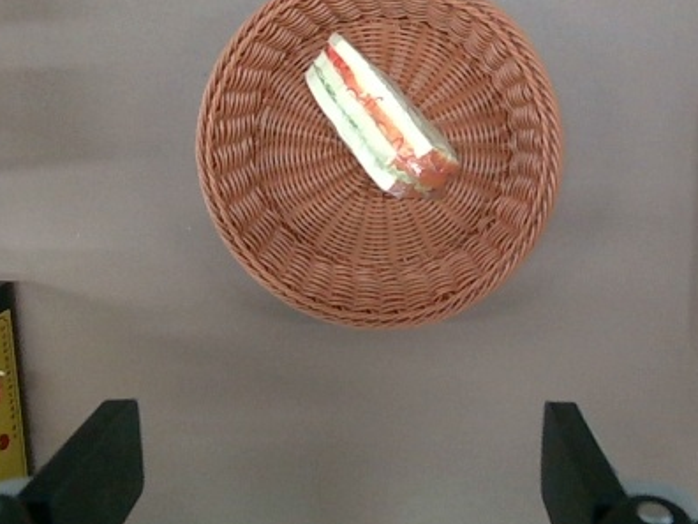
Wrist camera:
[request] how far is the basket at x=245, y=210 in front of gripper along the direction its pointing
Answer in inches. No need to be exact.
[reply] 17 inches
[request] gripper to the basket at x=245, y=210: go left or go right?
[reply] left
